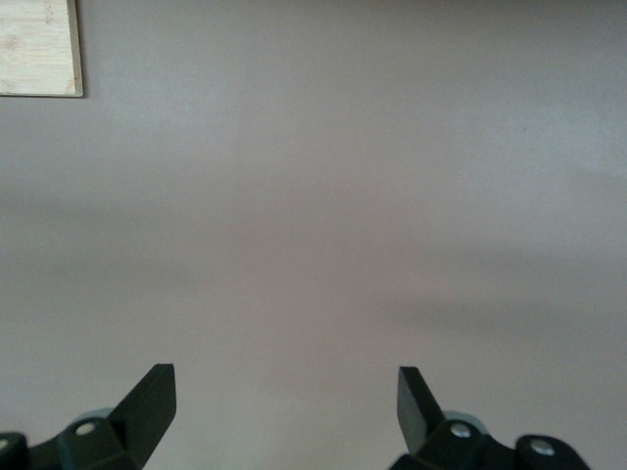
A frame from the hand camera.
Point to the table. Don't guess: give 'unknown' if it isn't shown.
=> (287, 393)
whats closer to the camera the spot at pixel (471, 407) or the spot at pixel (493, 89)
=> The spot at pixel (493, 89).
